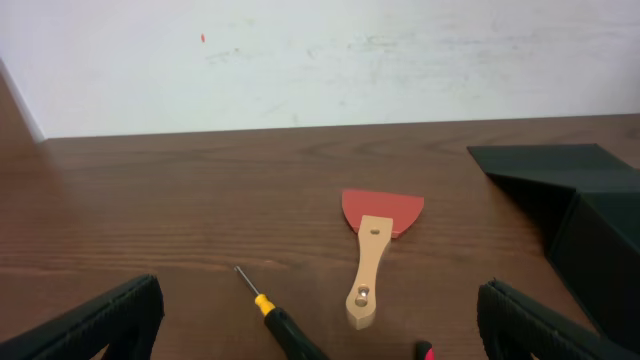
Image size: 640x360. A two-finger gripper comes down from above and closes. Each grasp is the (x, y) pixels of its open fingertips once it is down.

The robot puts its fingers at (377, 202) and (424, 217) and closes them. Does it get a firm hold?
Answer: No

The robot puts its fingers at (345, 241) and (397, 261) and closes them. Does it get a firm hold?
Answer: Yes

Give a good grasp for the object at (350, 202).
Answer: [[346, 245], [399, 255]]

